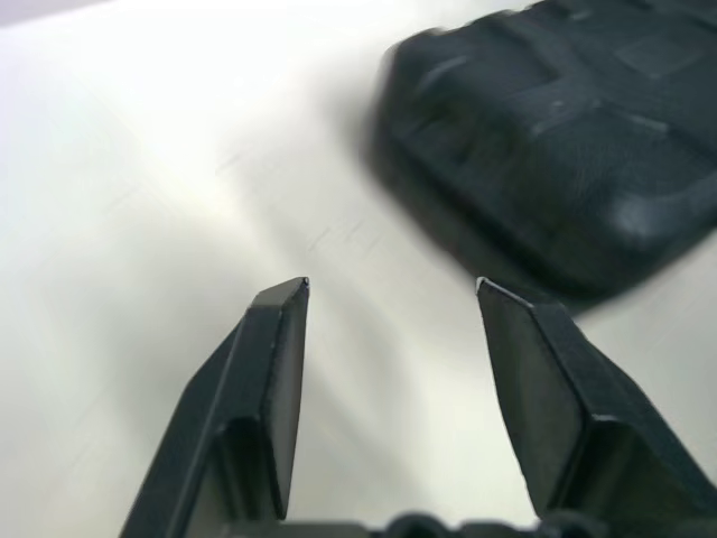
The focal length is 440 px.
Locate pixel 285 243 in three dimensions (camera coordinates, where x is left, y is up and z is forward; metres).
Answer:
(0.030, 0.011, 0.179)

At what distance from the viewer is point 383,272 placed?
0.578 feet

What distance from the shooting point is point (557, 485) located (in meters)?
0.067

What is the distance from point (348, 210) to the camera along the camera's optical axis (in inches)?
7.52

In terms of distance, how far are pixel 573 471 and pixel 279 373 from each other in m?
0.046

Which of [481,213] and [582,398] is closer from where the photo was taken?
[582,398]

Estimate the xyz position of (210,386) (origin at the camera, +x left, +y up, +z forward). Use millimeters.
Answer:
(22, -17, 66)

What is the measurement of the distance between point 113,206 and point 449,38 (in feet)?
0.487

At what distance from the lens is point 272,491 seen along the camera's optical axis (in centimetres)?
6.7

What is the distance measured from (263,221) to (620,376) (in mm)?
147

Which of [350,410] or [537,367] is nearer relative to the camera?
[537,367]

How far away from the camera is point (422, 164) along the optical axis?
176 millimetres

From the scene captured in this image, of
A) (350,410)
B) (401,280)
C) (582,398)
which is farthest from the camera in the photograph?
(401,280)

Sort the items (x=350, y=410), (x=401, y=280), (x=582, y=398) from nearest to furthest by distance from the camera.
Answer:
(x=582, y=398) < (x=350, y=410) < (x=401, y=280)

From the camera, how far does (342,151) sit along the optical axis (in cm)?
20.7

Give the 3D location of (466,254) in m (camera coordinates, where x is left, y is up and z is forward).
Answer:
(-0.043, 0.006, 0.177)

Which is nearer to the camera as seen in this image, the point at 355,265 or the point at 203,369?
the point at 203,369

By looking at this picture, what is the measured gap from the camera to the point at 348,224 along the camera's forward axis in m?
0.187

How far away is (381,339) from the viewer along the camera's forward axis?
16.0 cm

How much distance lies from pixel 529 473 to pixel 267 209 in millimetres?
144

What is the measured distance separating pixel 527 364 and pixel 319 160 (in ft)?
0.496

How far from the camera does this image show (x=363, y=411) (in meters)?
0.145

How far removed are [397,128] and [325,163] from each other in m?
0.038
